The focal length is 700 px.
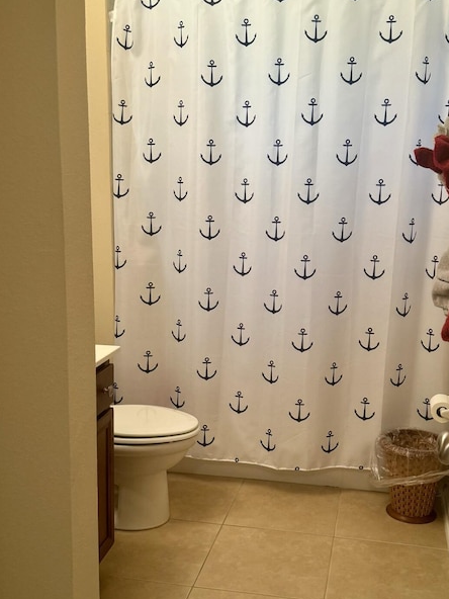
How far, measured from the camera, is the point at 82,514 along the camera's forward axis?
1460 millimetres

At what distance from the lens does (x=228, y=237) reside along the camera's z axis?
3053 mm

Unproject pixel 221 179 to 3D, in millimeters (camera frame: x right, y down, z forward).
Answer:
(-10, -518, 3015)

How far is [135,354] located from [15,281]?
187cm

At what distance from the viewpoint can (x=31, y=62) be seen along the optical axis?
1.30 m

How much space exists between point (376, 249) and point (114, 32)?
1.45 metres

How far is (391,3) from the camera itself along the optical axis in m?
2.73

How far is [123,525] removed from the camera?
9.20ft

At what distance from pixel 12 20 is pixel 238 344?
2.00 metres

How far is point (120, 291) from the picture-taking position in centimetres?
318

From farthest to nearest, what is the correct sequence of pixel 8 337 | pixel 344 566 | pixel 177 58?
pixel 177 58, pixel 344 566, pixel 8 337

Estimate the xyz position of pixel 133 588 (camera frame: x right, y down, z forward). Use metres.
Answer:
(-0.31, 0.99, 2.40)

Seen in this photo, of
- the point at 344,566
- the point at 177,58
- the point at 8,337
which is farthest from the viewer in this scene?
the point at 177,58

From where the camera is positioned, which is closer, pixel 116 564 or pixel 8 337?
pixel 8 337

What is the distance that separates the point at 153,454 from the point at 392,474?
984 mm

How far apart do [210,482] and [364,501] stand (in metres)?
0.71

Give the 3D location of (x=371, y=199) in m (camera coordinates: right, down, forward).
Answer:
(0.61, -0.42, 2.87)

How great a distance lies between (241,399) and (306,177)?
3.36ft

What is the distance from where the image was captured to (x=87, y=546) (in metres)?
1.49

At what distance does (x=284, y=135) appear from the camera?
2.91 meters

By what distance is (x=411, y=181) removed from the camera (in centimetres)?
281

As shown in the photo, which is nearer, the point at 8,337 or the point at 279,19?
the point at 8,337
